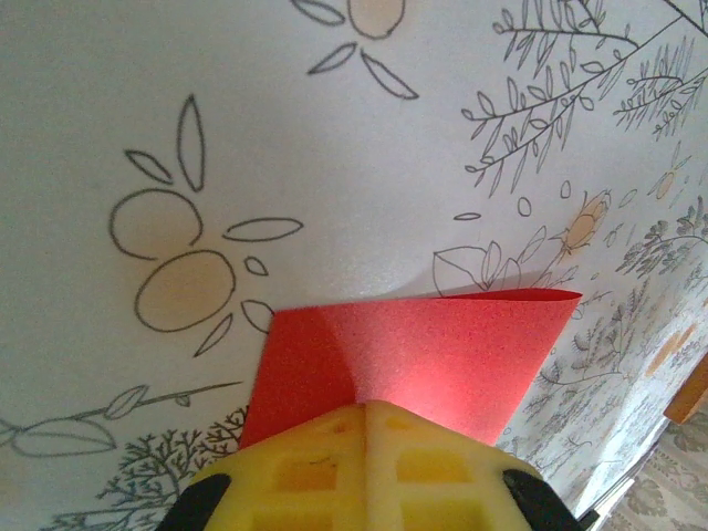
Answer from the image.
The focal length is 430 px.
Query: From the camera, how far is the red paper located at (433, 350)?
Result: about 97 mm
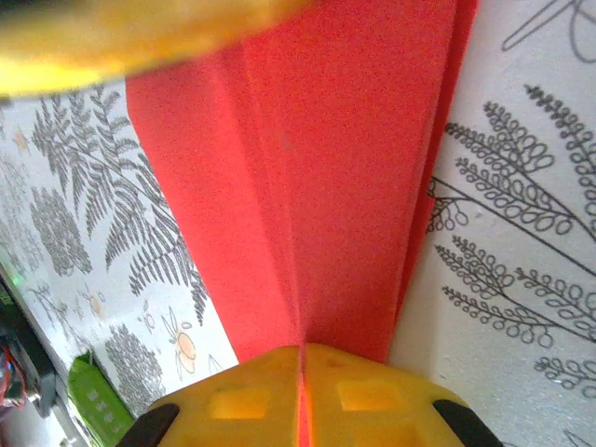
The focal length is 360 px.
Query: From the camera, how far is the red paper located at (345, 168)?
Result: about 68 mm
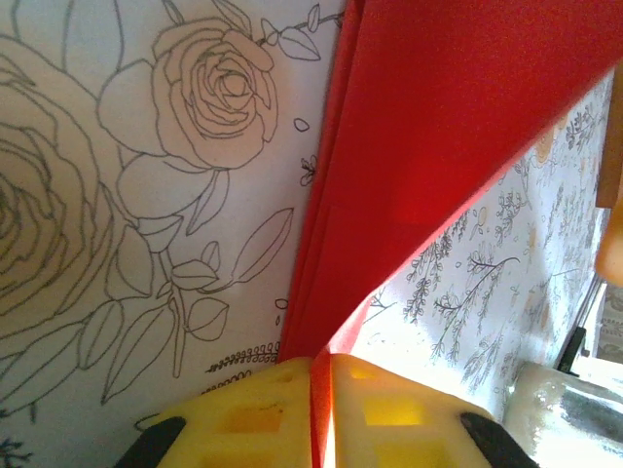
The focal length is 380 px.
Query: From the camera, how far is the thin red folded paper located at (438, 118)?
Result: about 85 mm
